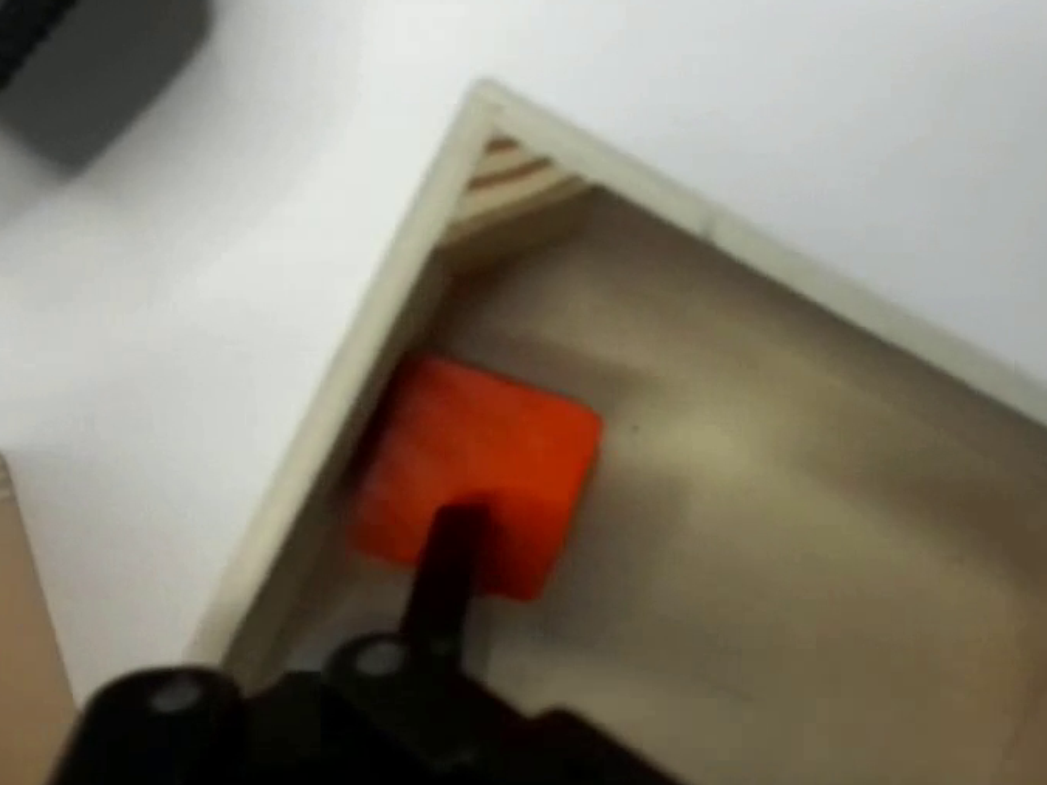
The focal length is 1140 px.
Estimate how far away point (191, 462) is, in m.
0.191
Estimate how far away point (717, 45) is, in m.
0.191
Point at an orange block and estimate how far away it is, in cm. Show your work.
Location: (491, 452)
Edges: (373, 444), (573, 514)
Size in pixels = √((573 − 373)² + (514 − 444)²) = 212 px
Real size ≈ 3.2 cm
Depth = focal length × real size ÷ size in pixels = 1140 × 3.2 ÷ 212 = 17.2 cm
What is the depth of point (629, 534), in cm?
19.5
